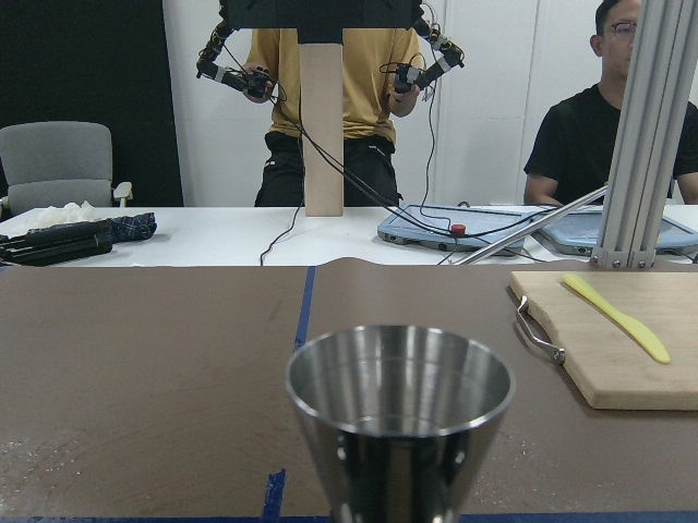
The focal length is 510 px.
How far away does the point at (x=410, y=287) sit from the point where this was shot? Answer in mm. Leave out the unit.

596

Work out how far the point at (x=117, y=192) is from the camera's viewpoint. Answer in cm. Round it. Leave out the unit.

213

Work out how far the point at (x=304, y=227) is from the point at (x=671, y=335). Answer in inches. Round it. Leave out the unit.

33

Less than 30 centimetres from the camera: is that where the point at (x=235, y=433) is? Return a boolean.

false

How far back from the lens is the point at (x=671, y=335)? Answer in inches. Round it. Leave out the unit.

18

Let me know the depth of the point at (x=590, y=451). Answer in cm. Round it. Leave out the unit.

34

